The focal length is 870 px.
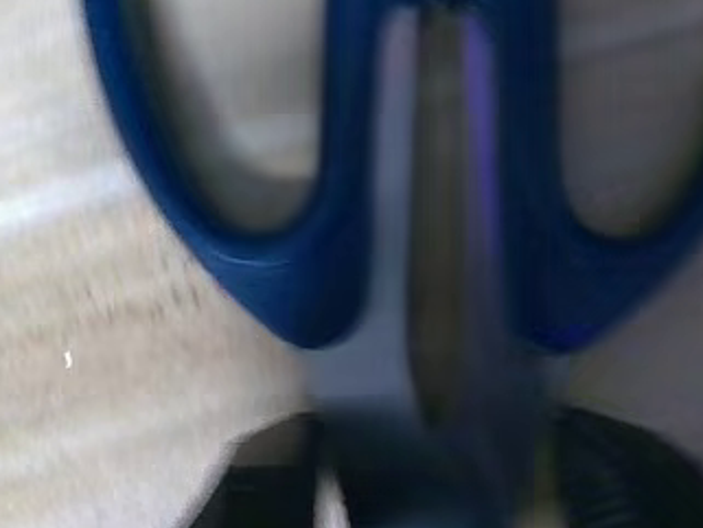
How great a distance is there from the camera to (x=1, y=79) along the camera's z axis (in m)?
0.112

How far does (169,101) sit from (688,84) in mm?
62

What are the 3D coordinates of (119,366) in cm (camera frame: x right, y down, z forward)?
(-2.9, 1.3, 10.8)

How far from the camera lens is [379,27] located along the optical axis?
109 mm

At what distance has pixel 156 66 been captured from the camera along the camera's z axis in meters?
0.110

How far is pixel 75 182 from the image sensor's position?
0.110 m

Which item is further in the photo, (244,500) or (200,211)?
(200,211)

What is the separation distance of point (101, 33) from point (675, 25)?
67 millimetres

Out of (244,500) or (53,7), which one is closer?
(244,500)

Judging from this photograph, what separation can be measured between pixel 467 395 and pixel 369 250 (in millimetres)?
21

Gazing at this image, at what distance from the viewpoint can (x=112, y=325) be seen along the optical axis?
0.108m

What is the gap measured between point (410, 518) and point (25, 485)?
0.051 meters

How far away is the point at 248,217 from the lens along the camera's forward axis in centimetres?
11.2

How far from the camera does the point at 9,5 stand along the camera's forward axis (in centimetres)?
11.2

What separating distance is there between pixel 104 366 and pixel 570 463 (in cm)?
5.8

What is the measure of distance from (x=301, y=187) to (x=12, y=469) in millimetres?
53

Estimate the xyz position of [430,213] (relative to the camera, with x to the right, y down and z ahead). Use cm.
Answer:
(0.9, -0.6, 10.5)

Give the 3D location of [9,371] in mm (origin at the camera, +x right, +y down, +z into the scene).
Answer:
(-44, 14, 111)

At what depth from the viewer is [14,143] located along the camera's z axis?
0.367ft

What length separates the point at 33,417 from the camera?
0.110 meters
